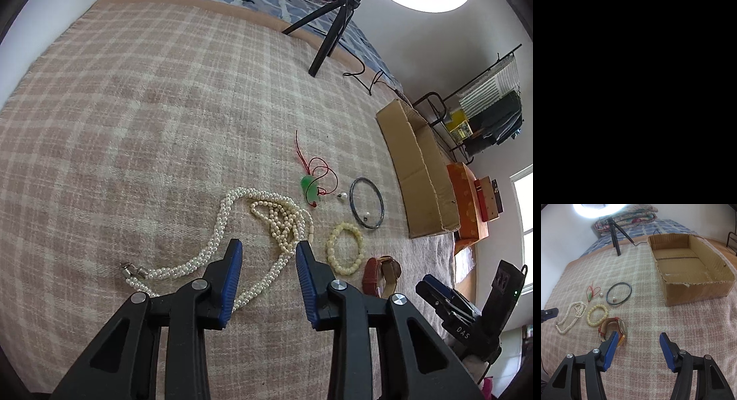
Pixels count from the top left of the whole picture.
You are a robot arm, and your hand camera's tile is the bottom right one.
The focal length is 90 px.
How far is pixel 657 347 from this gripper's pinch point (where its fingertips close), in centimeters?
4.8

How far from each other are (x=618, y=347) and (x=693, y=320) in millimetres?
154

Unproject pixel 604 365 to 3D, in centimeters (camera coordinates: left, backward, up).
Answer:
(2.8, -5.8, -5.1)

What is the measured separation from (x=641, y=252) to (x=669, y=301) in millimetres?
258

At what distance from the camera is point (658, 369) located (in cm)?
12.1

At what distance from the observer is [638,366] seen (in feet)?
0.429

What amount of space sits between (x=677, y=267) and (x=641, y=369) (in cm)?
25.1

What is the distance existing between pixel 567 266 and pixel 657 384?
2.747 feet

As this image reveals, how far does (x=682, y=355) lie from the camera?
0.066 m

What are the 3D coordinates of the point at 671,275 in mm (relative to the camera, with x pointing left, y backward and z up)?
(-80, -216, 67)

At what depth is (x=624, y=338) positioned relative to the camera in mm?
166

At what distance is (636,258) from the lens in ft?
1.017

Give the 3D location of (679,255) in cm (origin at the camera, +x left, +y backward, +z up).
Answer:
(-13.3, -25.7, 15.3)

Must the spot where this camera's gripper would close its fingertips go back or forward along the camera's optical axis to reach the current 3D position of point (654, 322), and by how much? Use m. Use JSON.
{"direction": "forward", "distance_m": 0.043}

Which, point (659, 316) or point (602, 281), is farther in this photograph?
point (602, 281)

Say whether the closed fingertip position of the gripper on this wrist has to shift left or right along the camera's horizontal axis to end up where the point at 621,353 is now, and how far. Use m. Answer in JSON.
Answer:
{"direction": "left", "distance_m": 0.031}

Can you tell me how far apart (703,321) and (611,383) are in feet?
0.703

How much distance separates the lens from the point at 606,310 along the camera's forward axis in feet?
0.685

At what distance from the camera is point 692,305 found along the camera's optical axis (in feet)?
0.552

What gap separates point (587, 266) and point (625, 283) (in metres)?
0.306

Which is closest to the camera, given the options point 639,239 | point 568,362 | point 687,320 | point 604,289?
point 568,362

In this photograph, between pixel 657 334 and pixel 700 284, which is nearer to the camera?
pixel 700 284

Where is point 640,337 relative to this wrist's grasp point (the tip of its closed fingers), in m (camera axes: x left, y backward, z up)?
(-0.004, -0.034, -0.018)

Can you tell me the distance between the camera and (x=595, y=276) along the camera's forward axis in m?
0.311

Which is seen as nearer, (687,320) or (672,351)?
(672,351)

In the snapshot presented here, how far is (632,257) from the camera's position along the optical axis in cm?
32.0

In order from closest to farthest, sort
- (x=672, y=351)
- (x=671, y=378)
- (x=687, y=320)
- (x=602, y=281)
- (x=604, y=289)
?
1. (x=672, y=351)
2. (x=671, y=378)
3. (x=687, y=320)
4. (x=604, y=289)
5. (x=602, y=281)
